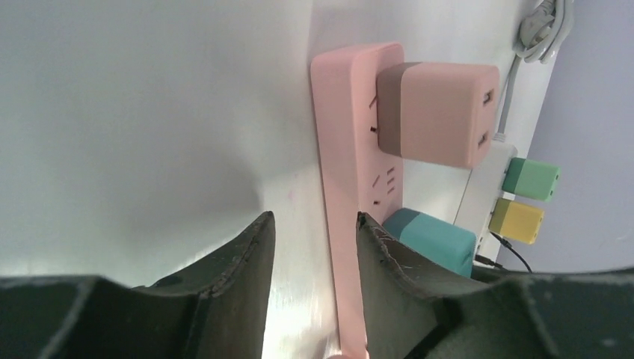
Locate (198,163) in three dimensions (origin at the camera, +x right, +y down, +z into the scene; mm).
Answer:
(-46, -7, 124)

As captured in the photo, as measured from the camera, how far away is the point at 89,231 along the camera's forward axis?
0.103 meters

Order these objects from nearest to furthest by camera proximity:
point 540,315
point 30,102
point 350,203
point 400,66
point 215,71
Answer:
point 540,315 < point 30,102 < point 215,71 < point 400,66 < point 350,203

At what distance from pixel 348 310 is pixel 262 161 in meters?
0.123

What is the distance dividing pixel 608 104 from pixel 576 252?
26.9 cm

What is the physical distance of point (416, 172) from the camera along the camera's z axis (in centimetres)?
26.5

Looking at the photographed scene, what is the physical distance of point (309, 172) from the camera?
0.171 metres

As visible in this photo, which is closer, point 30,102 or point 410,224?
point 30,102

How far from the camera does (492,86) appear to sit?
12.9 cm

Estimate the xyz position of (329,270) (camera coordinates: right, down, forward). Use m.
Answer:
(0.007, 0.059, 0.211)

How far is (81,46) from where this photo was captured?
89 mm

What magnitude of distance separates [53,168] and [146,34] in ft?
0.159

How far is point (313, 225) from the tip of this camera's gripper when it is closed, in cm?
3.8

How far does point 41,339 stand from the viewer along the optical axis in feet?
0.099

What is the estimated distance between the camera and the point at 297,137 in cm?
15.8

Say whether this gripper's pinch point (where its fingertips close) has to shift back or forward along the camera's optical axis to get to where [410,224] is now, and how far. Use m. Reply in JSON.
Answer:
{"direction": "forward", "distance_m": 0.032}

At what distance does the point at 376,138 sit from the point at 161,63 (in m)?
0.096

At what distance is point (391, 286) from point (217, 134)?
8.8cm

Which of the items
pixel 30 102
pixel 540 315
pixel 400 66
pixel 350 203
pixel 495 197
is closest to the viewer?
pixel 540 315

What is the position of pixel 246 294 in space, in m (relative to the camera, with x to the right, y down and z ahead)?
(-0.019, 0.030, 0.086)

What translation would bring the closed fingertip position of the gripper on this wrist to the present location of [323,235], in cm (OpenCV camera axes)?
(0.4, 1.6, 4.6)

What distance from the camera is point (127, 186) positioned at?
108 mm

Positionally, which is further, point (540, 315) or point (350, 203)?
point (350, 203)

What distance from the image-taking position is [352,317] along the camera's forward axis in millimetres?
212

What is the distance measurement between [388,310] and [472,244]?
11.1 cm

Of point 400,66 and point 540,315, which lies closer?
point 540,315

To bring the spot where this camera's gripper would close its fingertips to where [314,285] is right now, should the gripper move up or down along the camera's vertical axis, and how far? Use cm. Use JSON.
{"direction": "down", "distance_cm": 4.9}
